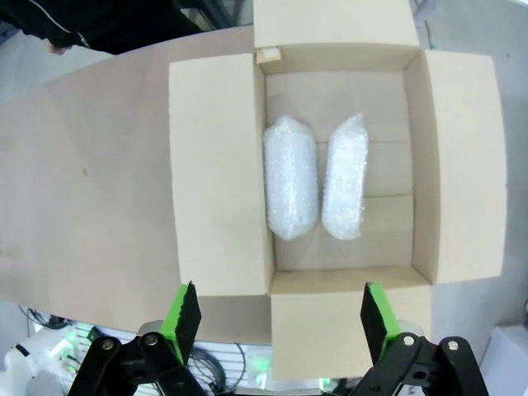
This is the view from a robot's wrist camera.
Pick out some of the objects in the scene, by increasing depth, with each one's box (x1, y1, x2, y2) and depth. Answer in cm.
open cardboard box: [170, 0, 506, 379], 38.2 cm
bubble wrapped package: [322, 115, 368, 240], 41.0 cm
bubble wrapped package: [263, 116, 318, 240], 41.3 cm

